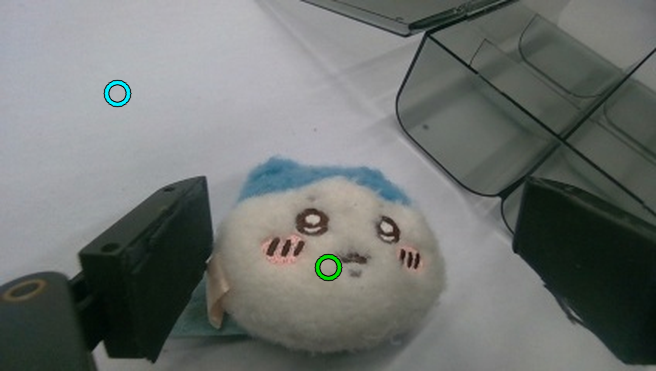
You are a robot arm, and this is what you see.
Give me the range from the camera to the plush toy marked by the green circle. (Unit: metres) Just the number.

0.080

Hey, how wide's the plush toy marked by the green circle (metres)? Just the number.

0.063

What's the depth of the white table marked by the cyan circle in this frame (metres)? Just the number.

0.134

